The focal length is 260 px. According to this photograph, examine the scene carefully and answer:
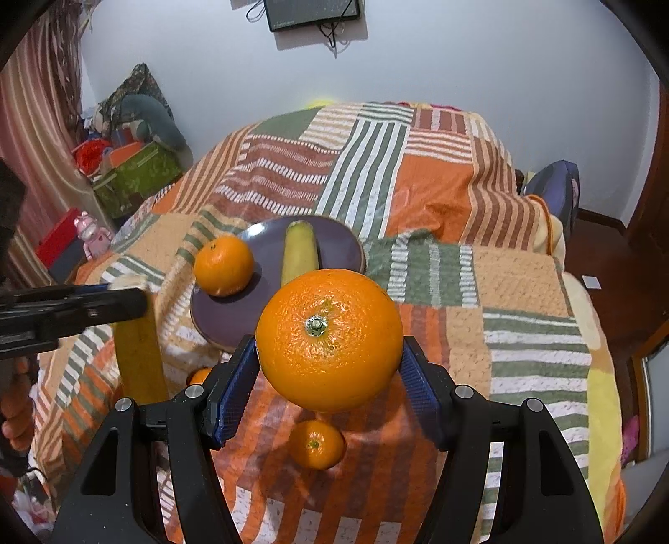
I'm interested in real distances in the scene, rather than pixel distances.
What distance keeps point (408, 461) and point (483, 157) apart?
43.8 cm

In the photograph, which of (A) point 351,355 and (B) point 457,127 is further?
(B) point 457,127

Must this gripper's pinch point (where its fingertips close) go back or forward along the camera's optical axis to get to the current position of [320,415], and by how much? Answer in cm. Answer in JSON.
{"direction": "forward", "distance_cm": 3.7}

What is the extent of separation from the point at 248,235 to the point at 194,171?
0.895 ft

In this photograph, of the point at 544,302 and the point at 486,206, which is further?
the point at 486,206

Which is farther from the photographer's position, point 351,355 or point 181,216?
point 181,216

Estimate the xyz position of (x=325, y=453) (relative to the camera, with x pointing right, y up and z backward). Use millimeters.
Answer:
(0, -106, -130)

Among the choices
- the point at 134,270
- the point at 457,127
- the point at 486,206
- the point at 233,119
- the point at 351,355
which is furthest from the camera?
the point at 233,119

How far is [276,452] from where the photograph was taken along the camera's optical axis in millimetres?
149

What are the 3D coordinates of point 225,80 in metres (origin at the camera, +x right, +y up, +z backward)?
(-0.525, 1.013, -0.973)

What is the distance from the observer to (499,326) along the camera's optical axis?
0.185 meters

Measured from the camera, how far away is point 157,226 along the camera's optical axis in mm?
394

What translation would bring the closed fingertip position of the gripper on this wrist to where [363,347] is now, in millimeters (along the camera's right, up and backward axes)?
(12, 12, 41)

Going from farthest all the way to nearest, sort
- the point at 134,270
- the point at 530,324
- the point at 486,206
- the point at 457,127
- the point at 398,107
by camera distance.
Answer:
1. the point at 398,107
2. the point at 457,127
3. the point at 134,270
4. the point at 486,206
5. the point at 530,324

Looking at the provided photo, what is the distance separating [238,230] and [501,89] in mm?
1281

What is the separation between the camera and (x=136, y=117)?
0.964 meters

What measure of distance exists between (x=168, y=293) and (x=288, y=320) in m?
0.238

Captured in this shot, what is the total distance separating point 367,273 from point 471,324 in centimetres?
10.9

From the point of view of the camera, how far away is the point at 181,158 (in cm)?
135.8

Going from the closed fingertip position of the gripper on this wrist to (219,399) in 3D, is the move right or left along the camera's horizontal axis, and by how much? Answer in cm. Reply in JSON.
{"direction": "left", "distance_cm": 3.5}

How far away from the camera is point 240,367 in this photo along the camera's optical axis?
0.296 feet

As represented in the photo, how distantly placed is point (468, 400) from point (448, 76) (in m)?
1.276

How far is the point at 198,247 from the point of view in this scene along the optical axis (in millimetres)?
315

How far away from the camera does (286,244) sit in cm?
27.1

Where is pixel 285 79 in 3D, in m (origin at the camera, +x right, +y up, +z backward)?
(-0.197, 0.942, -0.956)

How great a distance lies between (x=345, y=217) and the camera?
1.109 feet

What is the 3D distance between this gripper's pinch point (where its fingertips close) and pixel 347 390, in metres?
0.043
